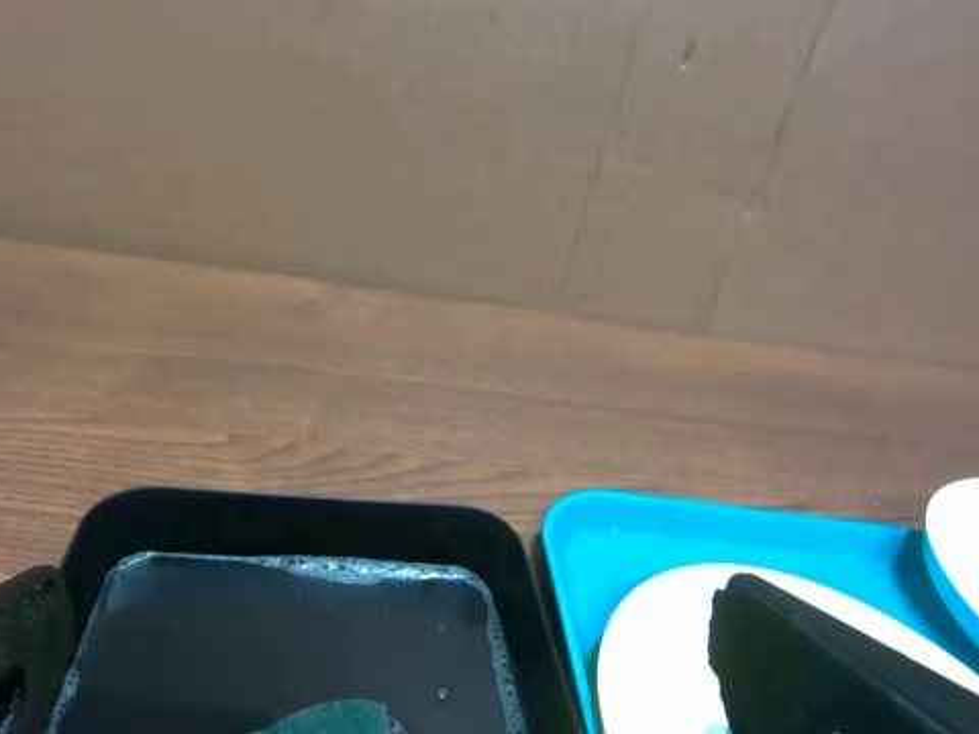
The left/right gap between the gripper fingers and the blue plate at pixel <621, 537> measures 4.9 inches right.
